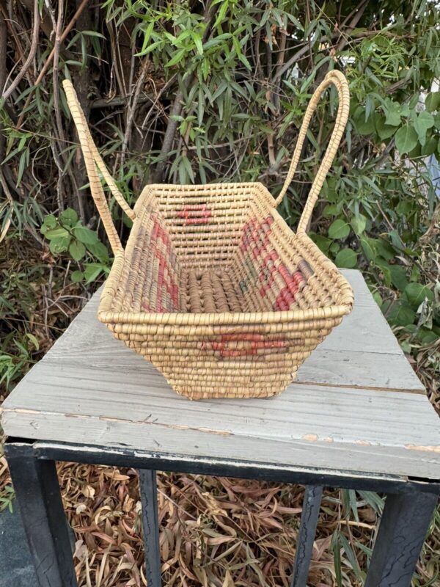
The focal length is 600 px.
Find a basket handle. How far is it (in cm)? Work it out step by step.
Pixel: (92, 170)
Edges: (65, 79), (122, 249)
Apparent size = sqrt((122 - 65)^2 + (249 - 79)^2) = 179 px
Physical size: about 16.4 cm
Depth = focal length * physical size / apparent size = 600 * 16.4 / 179 = 55.0 cm
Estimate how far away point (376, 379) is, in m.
0.56
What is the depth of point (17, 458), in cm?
52.5
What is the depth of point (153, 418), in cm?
50.8
